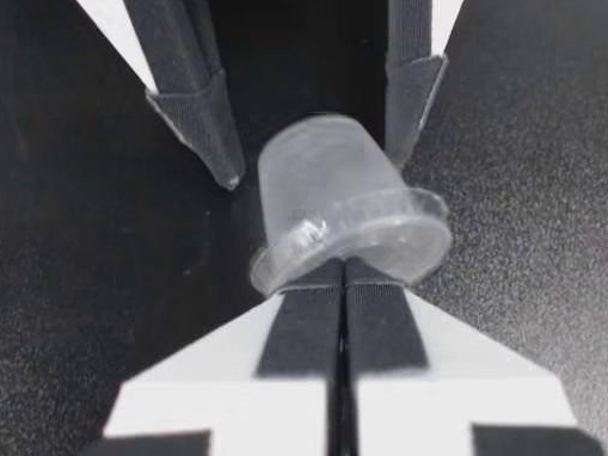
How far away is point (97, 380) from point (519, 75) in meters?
0.13

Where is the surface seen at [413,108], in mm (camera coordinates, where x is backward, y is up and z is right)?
(-156, 25, 23)

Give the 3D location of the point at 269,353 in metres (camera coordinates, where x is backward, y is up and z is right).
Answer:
(-0.077, -0.013, -0.003)

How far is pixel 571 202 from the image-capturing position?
195 mm

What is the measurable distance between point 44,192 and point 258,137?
0.05 meters

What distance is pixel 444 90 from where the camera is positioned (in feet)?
0.64

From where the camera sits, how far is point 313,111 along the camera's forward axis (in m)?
0.19

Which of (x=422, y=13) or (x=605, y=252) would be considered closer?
(x=422, y=13)

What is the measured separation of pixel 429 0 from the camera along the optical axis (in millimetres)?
135

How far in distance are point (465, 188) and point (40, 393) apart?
11.3 cm

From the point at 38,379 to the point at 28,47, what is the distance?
7.9 cm

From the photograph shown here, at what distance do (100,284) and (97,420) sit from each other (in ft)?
0.10

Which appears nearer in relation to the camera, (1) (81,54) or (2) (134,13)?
(2) (134,13)

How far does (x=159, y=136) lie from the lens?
18.7 centimetres

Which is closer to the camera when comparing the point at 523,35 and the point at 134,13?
the point at 134,13

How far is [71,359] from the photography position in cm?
17.8

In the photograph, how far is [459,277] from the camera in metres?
0.19

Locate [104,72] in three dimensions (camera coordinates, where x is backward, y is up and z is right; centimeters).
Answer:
(-18.7, 3.8, -4.8)

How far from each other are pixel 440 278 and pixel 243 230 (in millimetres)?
50

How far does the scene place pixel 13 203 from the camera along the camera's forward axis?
18.2 cm

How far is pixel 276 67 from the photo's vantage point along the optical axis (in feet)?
0.63
